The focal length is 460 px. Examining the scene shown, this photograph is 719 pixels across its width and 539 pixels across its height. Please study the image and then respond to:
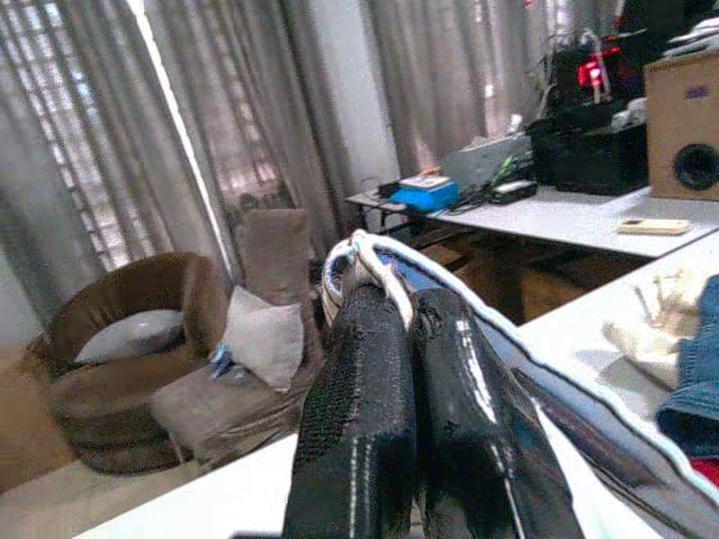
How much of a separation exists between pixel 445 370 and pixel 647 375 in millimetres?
630

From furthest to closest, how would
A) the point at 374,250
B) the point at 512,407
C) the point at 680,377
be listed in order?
the point at 680,377, the point at 374,250, the point at 512,407

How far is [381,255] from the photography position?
4.01 inches

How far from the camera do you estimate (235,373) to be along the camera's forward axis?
4.476ft

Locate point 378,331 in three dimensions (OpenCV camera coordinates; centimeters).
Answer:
(0.3, 1.0, 7.3)

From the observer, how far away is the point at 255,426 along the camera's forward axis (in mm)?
1184

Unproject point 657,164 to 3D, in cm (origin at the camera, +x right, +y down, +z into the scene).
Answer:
(72.4, -26.1, 110.5)

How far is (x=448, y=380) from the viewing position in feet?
0.210

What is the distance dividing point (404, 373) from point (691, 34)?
4.606 ft

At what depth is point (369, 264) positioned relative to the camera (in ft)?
0.307

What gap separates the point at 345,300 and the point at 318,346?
1201 mm

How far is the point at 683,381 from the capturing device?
49.2 cm

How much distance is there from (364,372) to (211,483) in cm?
62.3

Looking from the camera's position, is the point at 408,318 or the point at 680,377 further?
the point at 680,377

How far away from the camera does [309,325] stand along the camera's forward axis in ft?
4.142

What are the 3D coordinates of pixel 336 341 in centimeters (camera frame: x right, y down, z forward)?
(-0.4, 1.2, 7.5)

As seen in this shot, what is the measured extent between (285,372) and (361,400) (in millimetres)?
1203

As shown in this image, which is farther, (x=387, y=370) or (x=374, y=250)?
(x=374, y=250)

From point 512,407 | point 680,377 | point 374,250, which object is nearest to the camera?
point 512,407

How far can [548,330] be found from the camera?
72.6 centimetres

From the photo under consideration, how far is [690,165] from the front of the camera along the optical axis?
104.1 cm

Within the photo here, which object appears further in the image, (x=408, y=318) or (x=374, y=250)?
(x=374, y=250)

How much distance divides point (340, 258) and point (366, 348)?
4.3 cm
